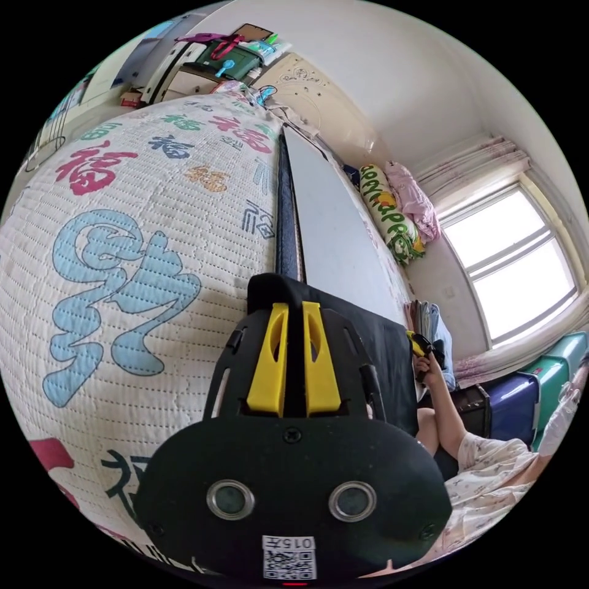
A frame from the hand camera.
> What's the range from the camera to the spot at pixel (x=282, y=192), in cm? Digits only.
43.9
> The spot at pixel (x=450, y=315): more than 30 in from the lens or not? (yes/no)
Yes
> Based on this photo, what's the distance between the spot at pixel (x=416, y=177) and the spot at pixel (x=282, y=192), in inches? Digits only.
124.7
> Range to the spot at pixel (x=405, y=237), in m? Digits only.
1.680
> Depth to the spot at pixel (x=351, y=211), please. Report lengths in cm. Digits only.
91.2
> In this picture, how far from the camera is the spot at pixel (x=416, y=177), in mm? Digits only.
2028
